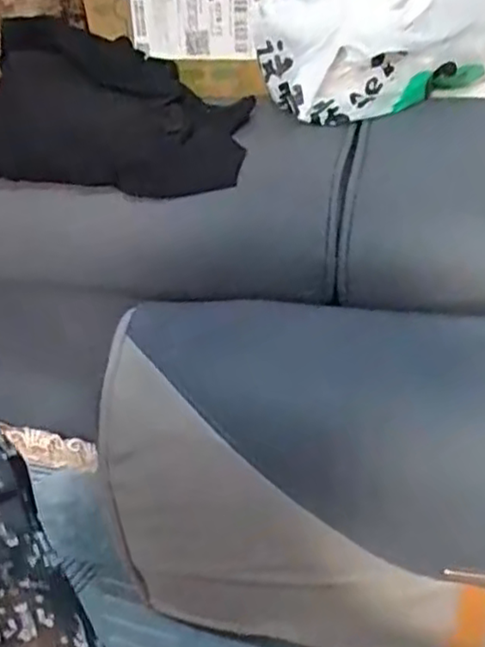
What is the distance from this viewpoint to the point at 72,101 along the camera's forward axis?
2.064ft

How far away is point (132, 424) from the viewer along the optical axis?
51.1 centimetres

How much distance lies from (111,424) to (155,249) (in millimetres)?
175

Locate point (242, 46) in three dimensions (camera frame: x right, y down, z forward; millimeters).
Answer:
(0, -271, 636)

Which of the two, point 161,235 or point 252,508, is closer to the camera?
point 252,508

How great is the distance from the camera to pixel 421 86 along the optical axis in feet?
1.997

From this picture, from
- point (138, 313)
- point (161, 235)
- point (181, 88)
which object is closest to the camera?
point (138, 313)

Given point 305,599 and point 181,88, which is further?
point 181,88

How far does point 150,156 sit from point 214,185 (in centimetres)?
7.0

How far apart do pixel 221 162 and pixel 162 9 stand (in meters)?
0.187

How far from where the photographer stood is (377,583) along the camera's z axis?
514 mm

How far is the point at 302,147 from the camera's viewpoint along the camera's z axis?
23.38 inches

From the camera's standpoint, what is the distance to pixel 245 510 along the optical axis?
0.499m

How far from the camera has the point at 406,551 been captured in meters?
0.488

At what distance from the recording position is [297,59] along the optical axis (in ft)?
1.991

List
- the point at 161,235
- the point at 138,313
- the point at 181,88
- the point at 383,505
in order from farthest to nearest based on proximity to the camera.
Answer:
the point at 181,88, the point at 161,235, the point at 138,313, the point at 383,505

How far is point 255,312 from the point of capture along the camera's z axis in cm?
52.9

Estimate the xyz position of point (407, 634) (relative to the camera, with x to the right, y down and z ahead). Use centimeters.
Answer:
(13.8, 26.0, 55.6)

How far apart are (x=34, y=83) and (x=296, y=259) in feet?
1.037

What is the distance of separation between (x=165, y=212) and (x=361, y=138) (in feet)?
0.633

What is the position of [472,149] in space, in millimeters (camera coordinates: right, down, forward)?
(198, -150, 562)

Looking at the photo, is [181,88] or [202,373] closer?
[202,373]

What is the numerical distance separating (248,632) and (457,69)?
0.565 m
